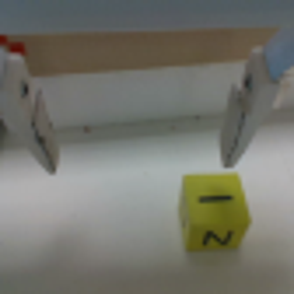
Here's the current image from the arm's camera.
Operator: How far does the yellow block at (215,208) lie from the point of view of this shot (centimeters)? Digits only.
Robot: 20
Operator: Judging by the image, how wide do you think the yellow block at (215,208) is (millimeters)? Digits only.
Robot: 36
